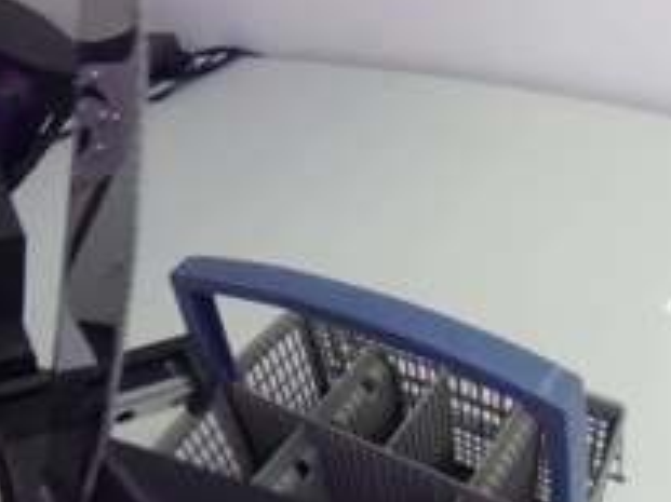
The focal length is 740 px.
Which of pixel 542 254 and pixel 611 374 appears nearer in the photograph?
pixel 611 374

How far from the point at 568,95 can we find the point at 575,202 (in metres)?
0.220

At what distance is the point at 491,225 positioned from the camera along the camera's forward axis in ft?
2.192

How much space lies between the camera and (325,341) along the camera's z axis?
1.520 ft

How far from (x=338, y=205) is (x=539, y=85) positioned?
30.7cm

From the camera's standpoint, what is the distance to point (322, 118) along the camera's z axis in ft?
2.989

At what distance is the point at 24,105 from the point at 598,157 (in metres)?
0.623

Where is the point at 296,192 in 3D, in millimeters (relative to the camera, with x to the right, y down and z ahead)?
(-41, -62, 791)

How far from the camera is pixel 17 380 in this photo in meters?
0.193

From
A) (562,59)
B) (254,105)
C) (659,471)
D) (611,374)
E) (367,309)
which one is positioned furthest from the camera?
(254,105)

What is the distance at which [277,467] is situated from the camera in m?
0.376

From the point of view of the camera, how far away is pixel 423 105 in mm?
872

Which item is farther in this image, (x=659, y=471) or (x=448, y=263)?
(x=448, y=263)

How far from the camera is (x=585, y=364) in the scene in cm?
51.9

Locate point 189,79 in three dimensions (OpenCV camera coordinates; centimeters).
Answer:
(-22.1, -27.0, 112.5)

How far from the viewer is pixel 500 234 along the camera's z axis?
0.657 metres

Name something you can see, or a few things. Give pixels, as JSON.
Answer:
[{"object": "knife", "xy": [95, 95]}]

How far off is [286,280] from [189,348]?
0.284 ft
